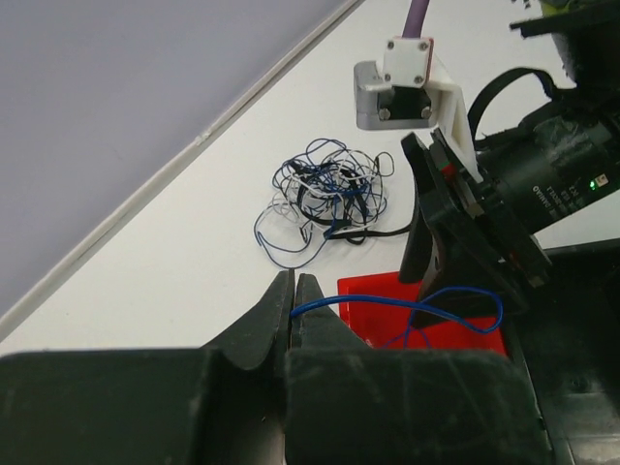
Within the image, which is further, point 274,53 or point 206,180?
point 274,53

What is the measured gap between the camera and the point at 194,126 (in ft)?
1.989

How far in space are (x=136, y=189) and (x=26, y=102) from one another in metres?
0.183

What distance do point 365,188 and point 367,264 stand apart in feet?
0.285

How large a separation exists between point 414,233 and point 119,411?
270mm

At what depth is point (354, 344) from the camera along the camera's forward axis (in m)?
0.077

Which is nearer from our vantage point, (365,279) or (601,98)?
(601,98)

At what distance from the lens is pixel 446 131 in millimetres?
188

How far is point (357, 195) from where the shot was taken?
41.6 centimetres

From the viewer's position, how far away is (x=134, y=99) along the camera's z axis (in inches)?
20.35

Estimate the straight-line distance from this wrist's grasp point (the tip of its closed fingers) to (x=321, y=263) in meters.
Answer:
0.283

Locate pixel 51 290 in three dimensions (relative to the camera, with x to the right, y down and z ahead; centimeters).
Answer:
(-37.0, 7.4, 53.2)

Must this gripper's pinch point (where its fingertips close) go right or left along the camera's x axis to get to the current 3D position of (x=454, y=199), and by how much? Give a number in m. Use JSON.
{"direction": "right", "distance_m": 0.076}

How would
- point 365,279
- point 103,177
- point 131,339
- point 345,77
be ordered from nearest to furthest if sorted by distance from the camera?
point 365,279 → point 131,339 → point 103,177 → point 345,77

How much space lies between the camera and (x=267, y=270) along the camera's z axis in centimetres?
44.5

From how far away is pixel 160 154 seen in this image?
0.588 meters

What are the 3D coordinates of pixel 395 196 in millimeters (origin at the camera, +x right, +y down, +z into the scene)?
(99, -50, 453)

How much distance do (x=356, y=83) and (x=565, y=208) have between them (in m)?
0.125

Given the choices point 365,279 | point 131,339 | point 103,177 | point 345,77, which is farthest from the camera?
point 345,77

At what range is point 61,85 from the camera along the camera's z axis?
1.465ft

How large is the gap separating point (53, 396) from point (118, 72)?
557mm

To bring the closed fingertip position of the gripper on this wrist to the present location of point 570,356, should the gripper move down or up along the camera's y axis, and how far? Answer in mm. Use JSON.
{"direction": "down", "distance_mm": 86}

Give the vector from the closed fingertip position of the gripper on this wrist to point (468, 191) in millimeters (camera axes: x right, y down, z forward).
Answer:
(81, -39, 34)

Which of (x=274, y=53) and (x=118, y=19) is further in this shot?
(x=274, y=53)

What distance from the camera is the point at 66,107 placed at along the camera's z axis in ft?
1.514

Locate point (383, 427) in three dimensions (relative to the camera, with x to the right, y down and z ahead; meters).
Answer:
(0.005, 0.015, 0.029)

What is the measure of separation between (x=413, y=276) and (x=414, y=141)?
0.373ft
